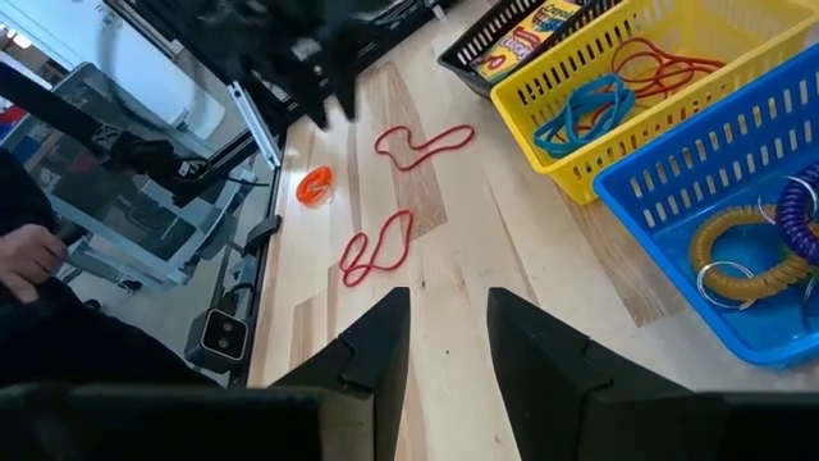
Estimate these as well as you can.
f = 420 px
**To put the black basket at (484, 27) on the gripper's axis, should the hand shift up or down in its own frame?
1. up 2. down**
1

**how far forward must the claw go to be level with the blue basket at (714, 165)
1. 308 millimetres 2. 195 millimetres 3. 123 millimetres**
3

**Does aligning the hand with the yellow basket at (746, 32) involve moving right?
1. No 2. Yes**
2

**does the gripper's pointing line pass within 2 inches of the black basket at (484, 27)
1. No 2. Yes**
1

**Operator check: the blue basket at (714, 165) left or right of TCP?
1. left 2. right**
2

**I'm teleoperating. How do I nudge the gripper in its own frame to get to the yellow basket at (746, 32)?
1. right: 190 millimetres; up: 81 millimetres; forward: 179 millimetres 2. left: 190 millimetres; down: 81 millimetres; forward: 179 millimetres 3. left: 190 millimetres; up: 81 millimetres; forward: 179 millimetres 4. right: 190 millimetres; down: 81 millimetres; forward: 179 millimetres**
1

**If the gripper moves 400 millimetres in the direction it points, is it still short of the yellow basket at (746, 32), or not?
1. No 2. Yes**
1

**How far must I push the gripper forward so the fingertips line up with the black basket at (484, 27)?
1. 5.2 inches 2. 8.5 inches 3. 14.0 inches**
3

